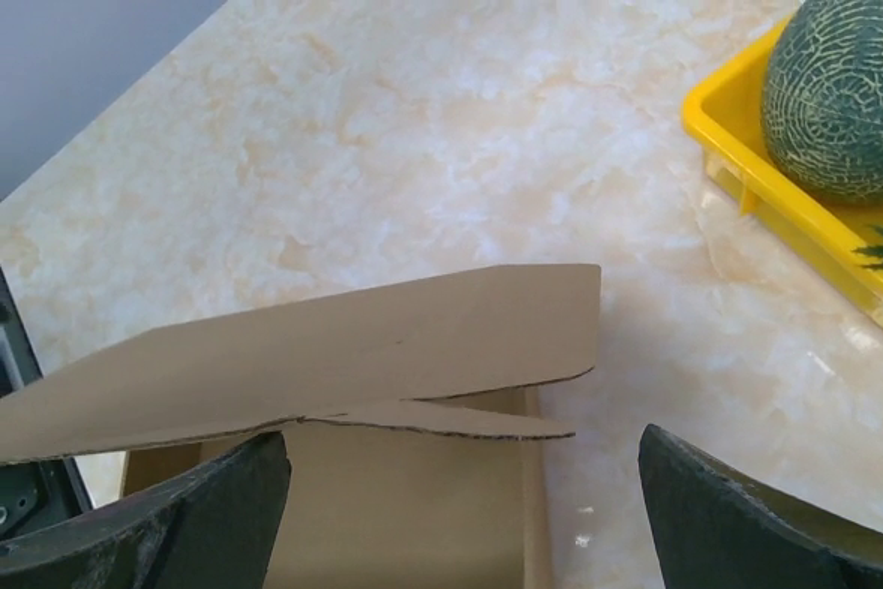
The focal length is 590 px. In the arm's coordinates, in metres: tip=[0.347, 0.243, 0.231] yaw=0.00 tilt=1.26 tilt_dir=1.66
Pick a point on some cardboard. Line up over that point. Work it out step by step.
Cardboard: at (428, 457)
Spot straight below the gripper: (568, 530)
Error right in the image ≈ -0.087 m
Error up in the image ≈ 0.048 m
Image right, in the arm's axes = (cos(yaw), sin(yaw)) = (cos(0.00), sin(0.00)) = (1.000, 0.000)
Image up, in the arm's axes = (-sin(yaw), cos(yaw)) = (0.000, 1.000)
Move = error right · image right + error up · image up = -0.087 · (1.000, 0.000) + 0.048 · (0.000, 1.000) = (-0.087, 0.048) m
Target = tip + move = (0.347, 0.243) + (-0.087, 0.048) = (0.260, 0.291) m
Distance to move = √((-0.087)² + 0.048²) = 0.099 m
Lined up to begin with (within 0.02 m)? 0.099 ≥ 0.02, so no
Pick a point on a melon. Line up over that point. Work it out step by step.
Melon: at (861, 89)
Spot straight below the gripper: (568, 530)
Error right in the image ≈ 0.159 m
Error up in the image ≈ 0.179 m
Image right, in the arm's axes = (cos(yaw), sin(yaw)) = (cos(0.00), sin(0.00)) = (1.000, 0.000)
Image up, in the arm's axes = (-sin(yaw), cos(yaw)) = (0.000, 1.000)
Move = error right · image right + error up · image up = 0.159 · (1.000, 0.000) + 0.179 · (0.000, 1.000) = (0.159, 0.179) m
Target = tip + move = (0.347, 0.243) + (0.159, 0.179) = (0.506, 0.422) m
Distance to move = √(0.159² + 0.179²) = 0.239 m
Lined up to begin with (within 0.02 m)? 0.239 ≥ 0.02, so no
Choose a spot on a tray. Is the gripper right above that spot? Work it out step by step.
Tray: at (721, 108)
Spot straight below the gripper: (568, 530)
Error right in the image ≈ 0.111 m
Error up in the image ≈ 0.230 m
Image right, in the arm's axes = (cos(yaw), sin(yaw)) = (cos(0.00), sin(0.00)) = (1.000, 0.000)
Image up, in the arm's axes = (-sin(yaw), cos(yaw)) = (0.000, 1.000)
Move = error right · image right + error up · image up = 0.111 · (1.000, 0.000) + 0.230 · (0.000, 1.000) = (0.111, 0.230) m
Target = tip + move = (0.347, 0.243) + (0.111, 0.230) = (0.458, 0.473) m
Distance to move = √(0.111² + 0.230²) = 0.255 m
Lined up (within 0.02 m)? 0.255 ≥ 0.02, so no
